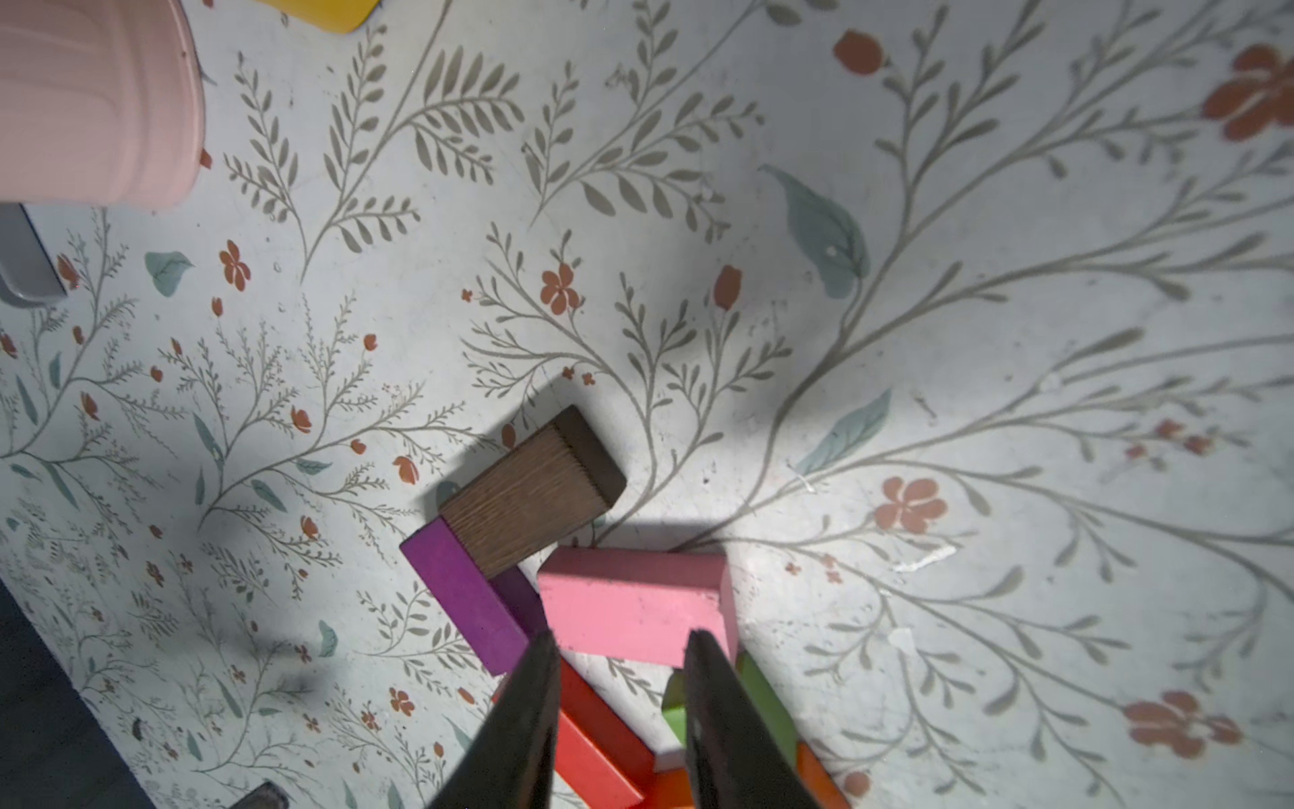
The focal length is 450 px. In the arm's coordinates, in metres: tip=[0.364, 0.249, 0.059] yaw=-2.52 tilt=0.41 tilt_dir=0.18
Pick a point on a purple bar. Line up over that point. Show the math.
Purple bar: pixel (478, 611)
Spot straight below the gripper: (688, 529)
Error right in the picture ≈ -0.070 m
Error up in the picture ≈ -0.038 m
Picture right, in the arm's axes = (cos(yaw), sin(yaw)) = (cos(-2.52), sin(-2.52)) = (-0.813, -0.582)
Picture up, in the arm's axes = (-sin(yaw), cos(yaw)) = (0.582, -0.813)
Move = error right × picture right + error up × picture up = -0.070 × (-0.813, -0.582) + (-0.038) × (0.582, -0.813) = (0.035, 0.072) m
New position = tip + move = (0.364, 0.249) + (0.035, 0.072) = (0.399, 0.321) m
Distance to move = √(0.035² + 0.072²) = 0.080 m
Lined up before moving (within 0.02 m)? 0.080 ≥ 0.02, so no
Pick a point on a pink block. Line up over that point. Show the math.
Pink block: pixel (627, 602)
Spot straight below the gripper: (688, 529)
Error right in the picture ≈ -0.013 m
Error up in the picture ≈ -0.015 m
Picture right, in the arm's axes = (cos(yaw), sin(yaw)) = (cos(-2.52), sin(-2.52)) = (-0.813, -0.582)
Picture up, in the arm's axes = (-sin(yaw), cos(yaw)) = (0.582, -0.813)
Move = error right × picture right + error up × picture up = -0.013 × (-0.813, -0.582) + (-0.015) × (0.582, -0.813) = (0.002, 0.020) m
New position = tip + move = (0.364, 0.249) + (0.002, 0.020) = (0.366, 0.269) m
Distance to move = √(0.002² + 0.020²) = 0.02010 m
Lined up before moving (within 0.02 m)? 0.02010 ≥ 0.02, so no
